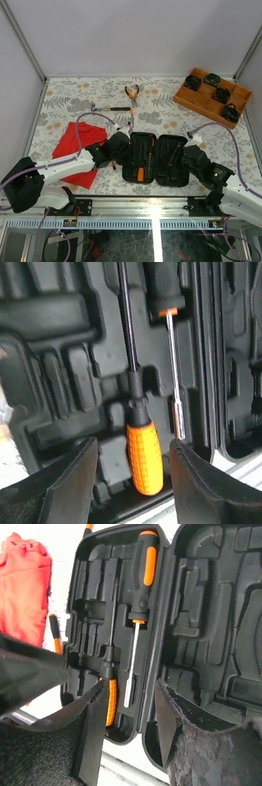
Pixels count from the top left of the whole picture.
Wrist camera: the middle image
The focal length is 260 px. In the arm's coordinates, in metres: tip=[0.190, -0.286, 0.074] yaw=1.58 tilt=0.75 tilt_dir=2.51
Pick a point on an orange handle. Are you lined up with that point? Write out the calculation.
Orange handle: at (144, 457)
Going straight down, the gripper lands at: (101, 419)
Offset right in the image ≈ 0.027 m
Offset up in the image ≈ -0.030 m
Image right, in the arm's axes = (cos(yaw), sin(yaw)) = (cos(1.58), sin(1.58)) = (-0.009, 1.000)
Image up, in the arm's axes = (-sin(yaw), cos(yaw)) = (-1.000, -0.009)
Move = offset right · image right + offset up · image up = 0.027 · (-0.009, 1.000) + (-0.030) · (-1.000, -0.009) = (0.030, 0.027) m
Target = tip + move = (0.190, -0.286) + (0.030, 0.027) = (0.220, -0.259) m
Length of the move = √(0.030² + 0.027²) = 0.040 m
Lined up (within 0.02 m)? 0.040 ≥ 0.02, so no
